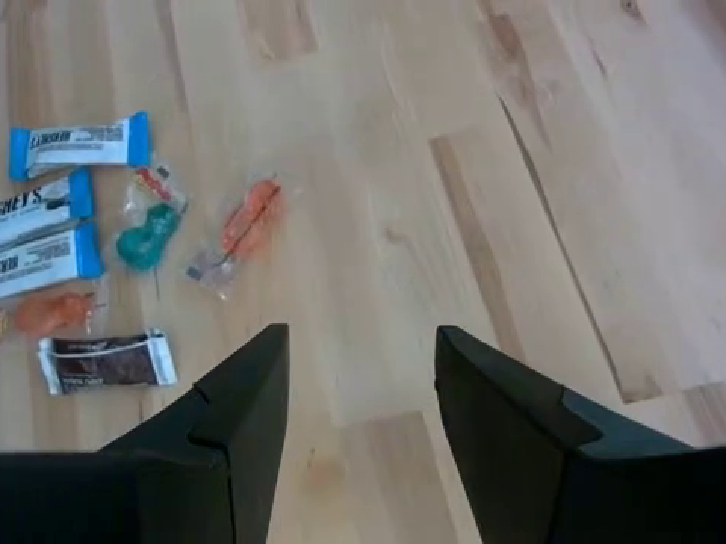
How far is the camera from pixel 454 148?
26.9cm

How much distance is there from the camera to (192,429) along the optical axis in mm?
61

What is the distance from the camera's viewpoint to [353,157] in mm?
274

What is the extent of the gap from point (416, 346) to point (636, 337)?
99 mm

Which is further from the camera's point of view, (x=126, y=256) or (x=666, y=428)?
(x=126, y=256)

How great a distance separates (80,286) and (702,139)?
33.8cm

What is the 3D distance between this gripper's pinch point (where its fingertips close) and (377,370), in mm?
136

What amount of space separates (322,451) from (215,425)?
7.26 inches

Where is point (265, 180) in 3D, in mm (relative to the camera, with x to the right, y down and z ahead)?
(-56, -52, 276)

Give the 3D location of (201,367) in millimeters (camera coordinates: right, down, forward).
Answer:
(-84, 50, 252)

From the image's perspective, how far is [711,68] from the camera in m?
0.264

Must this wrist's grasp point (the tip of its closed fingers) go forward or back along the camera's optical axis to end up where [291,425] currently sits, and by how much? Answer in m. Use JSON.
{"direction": "forward", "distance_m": 0.130}

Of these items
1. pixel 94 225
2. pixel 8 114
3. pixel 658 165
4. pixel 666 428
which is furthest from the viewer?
pixel 8 114

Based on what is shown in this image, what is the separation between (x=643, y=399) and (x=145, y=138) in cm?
29.4

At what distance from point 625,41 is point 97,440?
0.352 m

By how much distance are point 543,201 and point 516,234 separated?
0.89 inches

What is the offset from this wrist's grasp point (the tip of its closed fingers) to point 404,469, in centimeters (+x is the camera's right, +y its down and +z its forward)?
(1.6, 7.3, 12.0)

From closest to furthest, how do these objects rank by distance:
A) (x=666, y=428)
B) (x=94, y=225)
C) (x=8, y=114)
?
1. (x=666, y=428)
2. (x=94, y=225)
3. (x=8, y=114)

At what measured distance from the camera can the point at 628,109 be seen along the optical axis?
26.3cm

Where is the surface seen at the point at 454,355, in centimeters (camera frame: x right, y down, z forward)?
(1.7, 1.6, 9.4)

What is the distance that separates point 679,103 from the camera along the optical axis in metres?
0.261

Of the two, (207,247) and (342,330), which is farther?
(207,247)

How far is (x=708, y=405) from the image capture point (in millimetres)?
223

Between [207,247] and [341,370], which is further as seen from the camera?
[207,247]

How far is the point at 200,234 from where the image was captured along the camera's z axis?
27.2 cm

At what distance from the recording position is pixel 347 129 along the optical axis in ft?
0.916

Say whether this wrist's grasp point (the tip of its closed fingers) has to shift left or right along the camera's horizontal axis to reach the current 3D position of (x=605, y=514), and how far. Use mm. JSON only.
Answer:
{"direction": "right", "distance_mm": 24}
